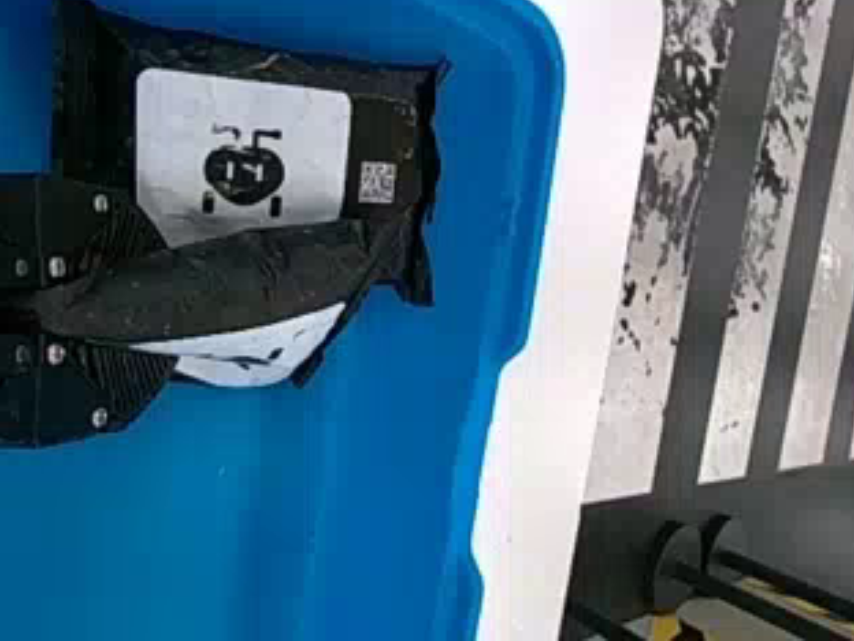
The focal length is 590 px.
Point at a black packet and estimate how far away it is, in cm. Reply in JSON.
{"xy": [119, 53], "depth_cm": 17.5}
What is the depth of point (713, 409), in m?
2.14
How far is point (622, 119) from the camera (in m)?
0.35
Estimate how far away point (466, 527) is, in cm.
22.1
